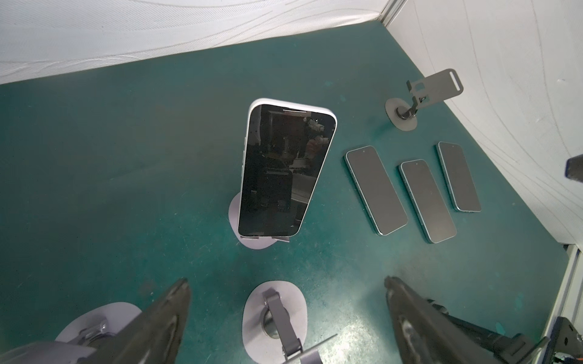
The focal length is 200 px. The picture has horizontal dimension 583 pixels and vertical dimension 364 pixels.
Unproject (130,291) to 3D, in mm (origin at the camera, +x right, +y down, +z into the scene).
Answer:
(-170, 117, 220)

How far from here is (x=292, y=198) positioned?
0.659 ft

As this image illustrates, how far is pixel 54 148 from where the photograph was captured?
0.244 metres

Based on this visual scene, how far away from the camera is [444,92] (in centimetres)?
37.9

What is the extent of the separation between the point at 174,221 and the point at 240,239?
0.084 meters

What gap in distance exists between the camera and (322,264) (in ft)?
0.956

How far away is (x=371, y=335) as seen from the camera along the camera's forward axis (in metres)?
0.279

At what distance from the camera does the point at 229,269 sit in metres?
0.255

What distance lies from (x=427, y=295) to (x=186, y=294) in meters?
0.376

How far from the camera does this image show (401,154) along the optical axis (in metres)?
0.416

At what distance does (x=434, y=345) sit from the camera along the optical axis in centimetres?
6.8

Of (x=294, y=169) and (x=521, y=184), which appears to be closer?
(x=294, y=169)

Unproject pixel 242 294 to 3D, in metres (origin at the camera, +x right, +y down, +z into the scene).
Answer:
(-0.057, 0.136, 0.250)

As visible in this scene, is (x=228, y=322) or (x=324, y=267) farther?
(x=324, y=267)

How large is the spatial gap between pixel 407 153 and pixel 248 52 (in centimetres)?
37.0

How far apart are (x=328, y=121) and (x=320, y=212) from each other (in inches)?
7.30

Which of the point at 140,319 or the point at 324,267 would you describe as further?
the point at 324,267

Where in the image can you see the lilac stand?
[256, 242]
